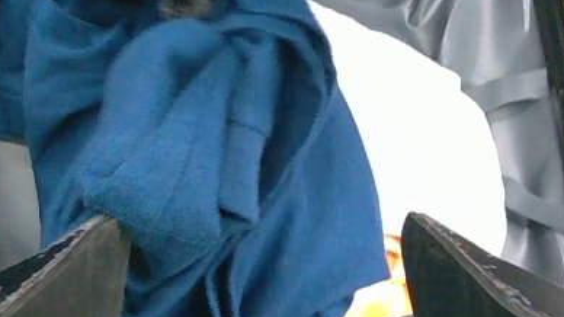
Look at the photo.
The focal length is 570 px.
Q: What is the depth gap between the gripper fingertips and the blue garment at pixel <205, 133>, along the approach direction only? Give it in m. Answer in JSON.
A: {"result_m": 0.014}
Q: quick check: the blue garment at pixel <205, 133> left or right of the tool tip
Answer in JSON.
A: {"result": "left"}
